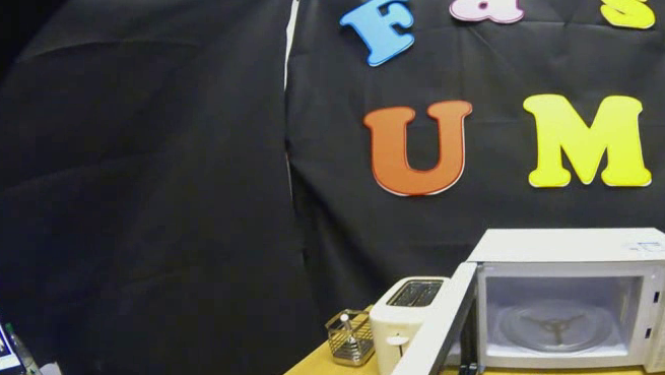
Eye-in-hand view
whether point x=556, y=369 is farther from the viewer than point x=456, y=46
(Y/N) N.
Does point x=658, y=141 lie beyond 40 centimetres of the camera? (Y/N) Y.
Camera-to-point x=374, y=285 range? Round it. Write numbers in words. Eighty-nine centimetres.
